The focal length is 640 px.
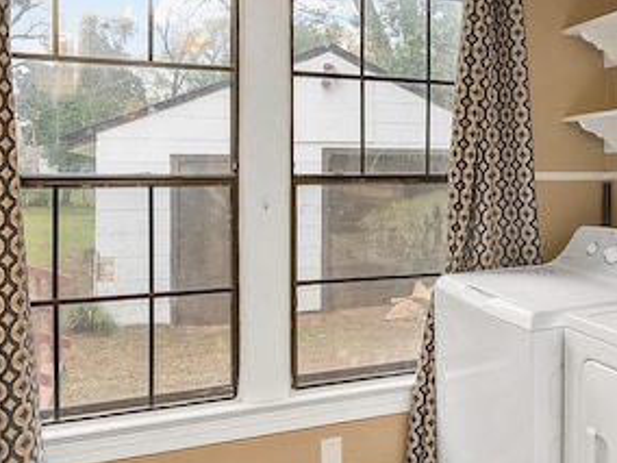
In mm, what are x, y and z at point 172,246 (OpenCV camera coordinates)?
(-448, 45, 2359)

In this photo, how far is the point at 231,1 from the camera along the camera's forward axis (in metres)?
2.32

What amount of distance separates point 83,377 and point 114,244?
0.45 meters

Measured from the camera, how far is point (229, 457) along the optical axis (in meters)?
2.39

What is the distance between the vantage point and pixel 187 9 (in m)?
2.30

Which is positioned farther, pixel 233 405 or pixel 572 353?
pixel 233 405

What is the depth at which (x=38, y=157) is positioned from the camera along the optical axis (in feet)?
7.31

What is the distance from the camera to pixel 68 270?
2284mm

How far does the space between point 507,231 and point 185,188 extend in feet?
3.99

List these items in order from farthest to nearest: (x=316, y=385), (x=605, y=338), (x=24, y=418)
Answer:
(x=316, y=385)
(x=24, y=418)
(x=605, y=338)

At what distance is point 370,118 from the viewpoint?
248cm

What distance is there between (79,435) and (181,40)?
134cm

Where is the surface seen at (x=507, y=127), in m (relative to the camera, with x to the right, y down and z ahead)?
(0.79, -0.41, 2.39)

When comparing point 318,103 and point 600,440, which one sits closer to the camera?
point 600,440

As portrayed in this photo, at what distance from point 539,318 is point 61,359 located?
156cm

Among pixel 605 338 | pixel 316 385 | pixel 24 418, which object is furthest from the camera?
pixel 316 385

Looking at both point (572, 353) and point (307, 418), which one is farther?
point (307, 418)

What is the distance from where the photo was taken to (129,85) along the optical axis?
2.28 m

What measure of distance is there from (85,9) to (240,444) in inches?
61.9

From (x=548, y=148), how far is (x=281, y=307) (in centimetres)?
130

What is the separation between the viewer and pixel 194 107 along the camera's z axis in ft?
7.65

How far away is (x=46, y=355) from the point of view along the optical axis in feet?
7.57

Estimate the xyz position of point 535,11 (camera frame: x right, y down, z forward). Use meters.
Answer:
(0.98, -0.94, 2.54)
